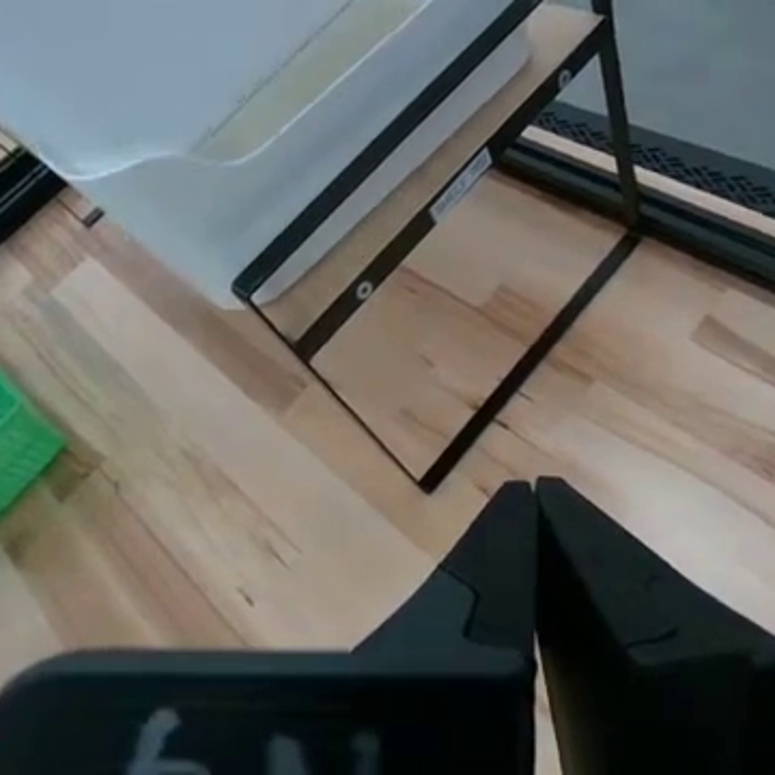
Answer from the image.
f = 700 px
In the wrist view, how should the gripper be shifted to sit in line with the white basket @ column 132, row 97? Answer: Left by 11.8cm / up by 6.6cm.
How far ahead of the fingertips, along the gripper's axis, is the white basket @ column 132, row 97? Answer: Around 15.0cm.
